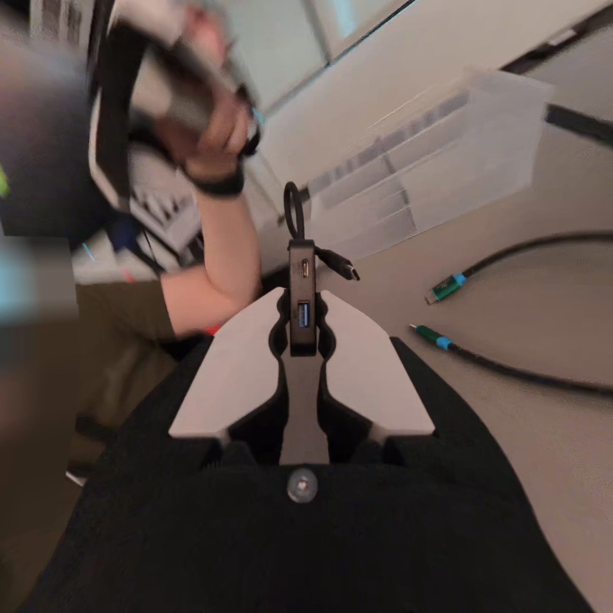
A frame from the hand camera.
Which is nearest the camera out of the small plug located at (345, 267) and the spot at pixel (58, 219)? the small plug located at (345, 267)
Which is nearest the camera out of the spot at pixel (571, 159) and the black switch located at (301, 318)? the black switch located at (301, 318)
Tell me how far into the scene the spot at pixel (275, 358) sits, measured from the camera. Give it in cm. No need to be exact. 9 centimetres
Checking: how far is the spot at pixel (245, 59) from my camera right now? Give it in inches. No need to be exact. 84 inches
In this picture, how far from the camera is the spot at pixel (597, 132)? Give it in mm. 299 millimetres
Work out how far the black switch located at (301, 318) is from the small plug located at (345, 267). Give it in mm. 36 millimetres
